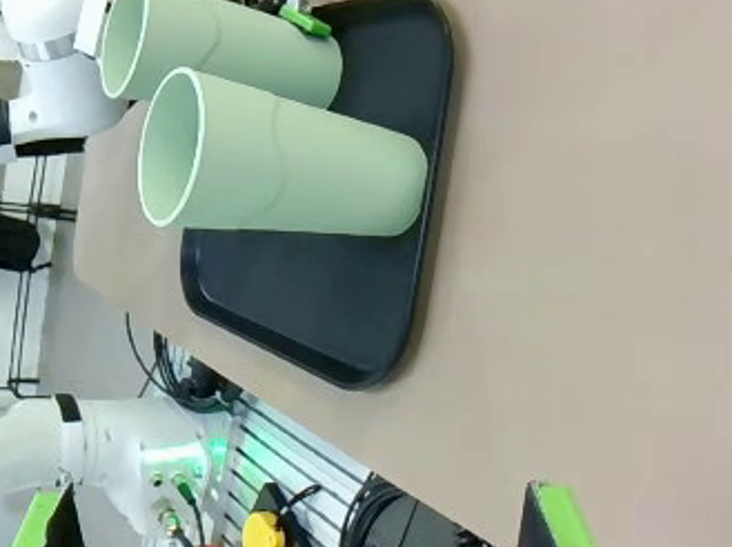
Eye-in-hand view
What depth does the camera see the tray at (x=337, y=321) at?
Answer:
55.6 centimeters.
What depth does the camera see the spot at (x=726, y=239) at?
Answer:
33.1 centimeters.
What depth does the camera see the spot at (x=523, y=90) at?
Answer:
43.5 centimeters.
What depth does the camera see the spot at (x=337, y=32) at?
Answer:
58.3 centimeters.
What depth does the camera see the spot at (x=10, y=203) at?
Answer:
385.8 centimeters.
